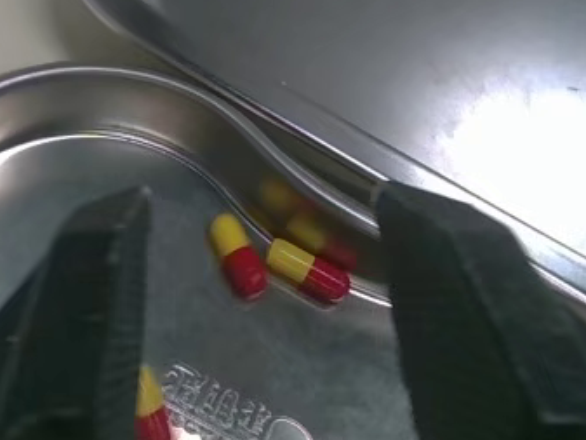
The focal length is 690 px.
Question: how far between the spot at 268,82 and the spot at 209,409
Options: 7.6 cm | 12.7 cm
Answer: 7.6 cm

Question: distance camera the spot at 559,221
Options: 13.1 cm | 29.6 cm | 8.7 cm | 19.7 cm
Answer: 19.7 cm

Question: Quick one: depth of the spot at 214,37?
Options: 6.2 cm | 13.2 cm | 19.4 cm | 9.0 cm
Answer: 19.4 cm

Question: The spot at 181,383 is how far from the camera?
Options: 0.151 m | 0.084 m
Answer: 0.151 m

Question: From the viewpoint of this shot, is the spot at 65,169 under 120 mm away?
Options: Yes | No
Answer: No

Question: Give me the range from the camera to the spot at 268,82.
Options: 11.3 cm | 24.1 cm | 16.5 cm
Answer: 16.5 cm

